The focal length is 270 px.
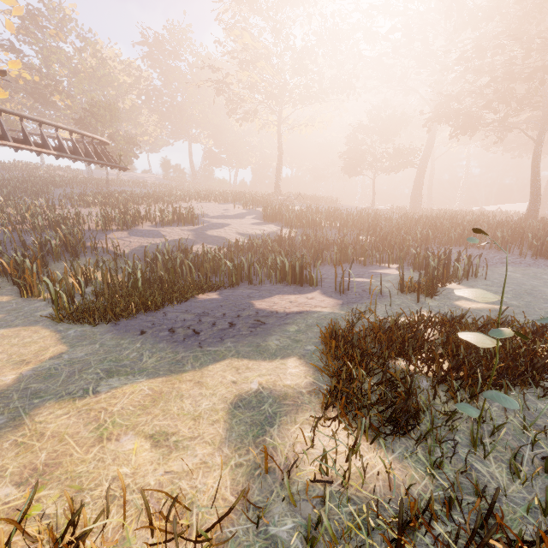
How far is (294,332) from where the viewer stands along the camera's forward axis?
19.8ft

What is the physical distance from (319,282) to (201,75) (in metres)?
68.8

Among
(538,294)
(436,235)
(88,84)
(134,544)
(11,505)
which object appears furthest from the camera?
(88,84)

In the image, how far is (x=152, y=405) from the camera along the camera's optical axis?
12.4ft

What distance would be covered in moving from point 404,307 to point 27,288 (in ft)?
40.2

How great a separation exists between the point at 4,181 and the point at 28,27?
2939 centimetres

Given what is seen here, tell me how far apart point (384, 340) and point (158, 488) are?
402 centimetres

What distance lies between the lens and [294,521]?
92.5 inches

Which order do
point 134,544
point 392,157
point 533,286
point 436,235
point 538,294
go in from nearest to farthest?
point 134,544, point 538,294, point 533,286, point 436,235, point 392,157

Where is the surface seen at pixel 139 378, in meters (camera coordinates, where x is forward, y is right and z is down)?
(4.40, -2.15, 1.68)

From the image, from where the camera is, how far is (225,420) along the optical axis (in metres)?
3.48

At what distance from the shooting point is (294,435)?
128 inches

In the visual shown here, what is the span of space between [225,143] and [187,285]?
67.5 metres

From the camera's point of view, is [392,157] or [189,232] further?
[392,157]

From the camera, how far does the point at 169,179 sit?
7319 cm

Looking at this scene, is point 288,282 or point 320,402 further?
point 288,282

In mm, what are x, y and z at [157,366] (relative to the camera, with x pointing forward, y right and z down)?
(4750, -2026, 1611)

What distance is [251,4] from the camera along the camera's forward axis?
92.9ft

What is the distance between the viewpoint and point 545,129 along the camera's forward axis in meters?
23.7

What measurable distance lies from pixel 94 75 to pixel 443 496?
6322 centimetres

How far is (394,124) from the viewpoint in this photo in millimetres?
34438

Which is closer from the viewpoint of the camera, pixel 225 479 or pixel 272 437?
pixel 225 479

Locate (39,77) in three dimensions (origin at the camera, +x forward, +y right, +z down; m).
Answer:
(40.56, -34.67, -29.09)
